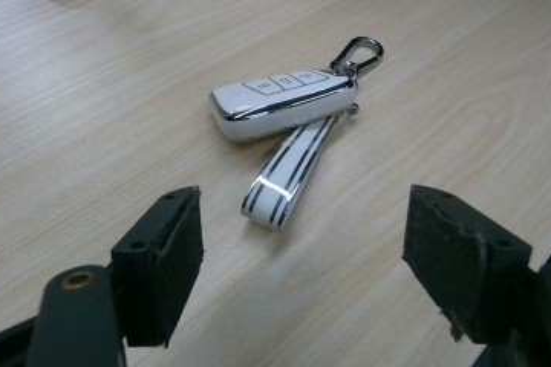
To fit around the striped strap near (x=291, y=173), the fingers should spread 0.7 inches.
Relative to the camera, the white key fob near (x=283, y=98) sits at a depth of 5.9 inches.
